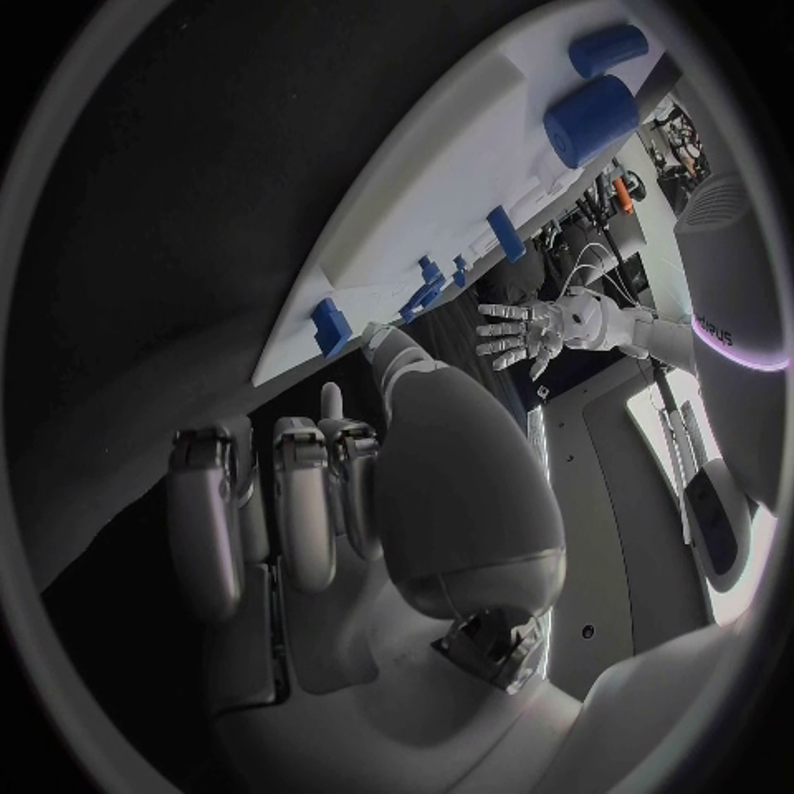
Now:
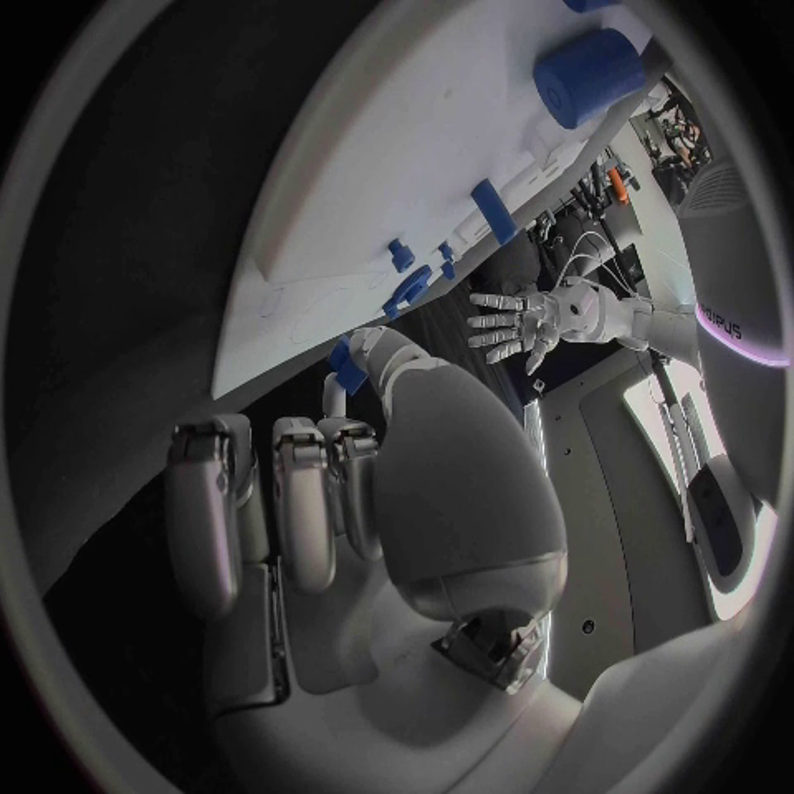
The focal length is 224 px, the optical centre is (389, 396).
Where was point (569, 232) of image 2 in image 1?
[574, 241]
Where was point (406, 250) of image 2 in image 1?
[433, 266]
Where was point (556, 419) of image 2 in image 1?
[560, 426]
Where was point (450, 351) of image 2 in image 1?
[456, 355]
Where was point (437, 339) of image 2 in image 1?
[442, 343]
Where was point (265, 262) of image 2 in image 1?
[333, 269]
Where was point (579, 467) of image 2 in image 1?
[582, 473]
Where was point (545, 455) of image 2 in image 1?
[548, 462]
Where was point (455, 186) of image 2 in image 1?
[475, 212]
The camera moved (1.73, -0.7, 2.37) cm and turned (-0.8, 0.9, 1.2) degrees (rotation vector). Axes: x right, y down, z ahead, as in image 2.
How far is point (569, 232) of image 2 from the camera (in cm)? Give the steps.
Same point in image 1: (574, 241)
Lens distortion: too large to triangulate
Estimated depth ≈ 106.0 cm
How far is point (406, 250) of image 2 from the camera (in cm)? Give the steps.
Same point in image 1: (433, 266)
Lens distortion: too large to triangulate
Estimated depth ≈ 11.9 cm
